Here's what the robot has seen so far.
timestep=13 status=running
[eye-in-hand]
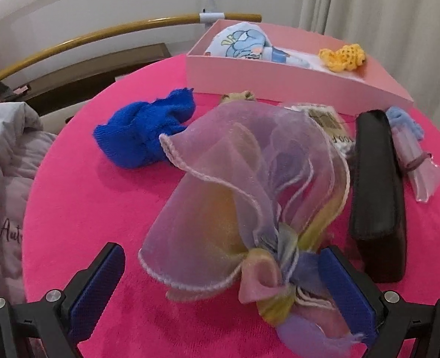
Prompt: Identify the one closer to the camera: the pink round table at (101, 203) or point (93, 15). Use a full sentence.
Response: Of the pink round table at (101, 203) and point (93, 15), the lower depth value goes to the pink round table at (101, 203).

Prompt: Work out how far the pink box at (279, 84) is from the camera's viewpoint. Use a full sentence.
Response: Along the camera's viewing axis, the pink box at (279, 84) is 213 mm out.

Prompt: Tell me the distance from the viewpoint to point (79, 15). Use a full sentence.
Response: In this image, the depth of point (79, 15) is roughly 900 mm.

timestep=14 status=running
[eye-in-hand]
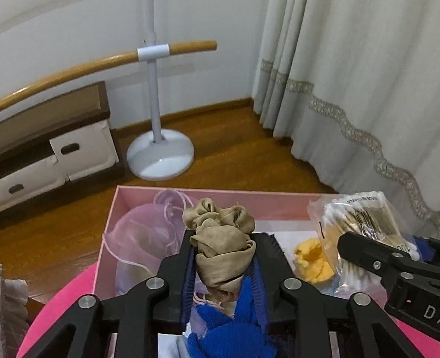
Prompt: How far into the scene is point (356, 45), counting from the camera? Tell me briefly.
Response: The depth of point (356, 45) is 744 mm.

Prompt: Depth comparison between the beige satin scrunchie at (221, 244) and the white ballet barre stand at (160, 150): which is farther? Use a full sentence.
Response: Ranking the beige satin scrunchie at (221, 244) and the white ballet barre stand at (160, 150) by depth, the farther comes out as the white ballet barre stand.

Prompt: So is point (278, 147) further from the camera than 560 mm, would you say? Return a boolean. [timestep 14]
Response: True

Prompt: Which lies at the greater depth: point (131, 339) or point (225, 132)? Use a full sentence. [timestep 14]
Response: Measured from the camera, the farther of point (131, 339) and point (225, 132) is point (225, 132).

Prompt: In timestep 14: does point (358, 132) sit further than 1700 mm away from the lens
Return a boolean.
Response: False

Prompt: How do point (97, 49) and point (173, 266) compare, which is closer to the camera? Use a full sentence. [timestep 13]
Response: From the camera's viewpoint, the closer of point (97, 49) and point (173, 266) is point (173, 266).

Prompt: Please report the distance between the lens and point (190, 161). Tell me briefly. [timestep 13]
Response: The depth of point (190, 161) is 94 mm.

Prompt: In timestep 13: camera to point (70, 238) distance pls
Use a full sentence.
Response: Relative to the camera, point (70, 238) sits at a depth of 119 mm.

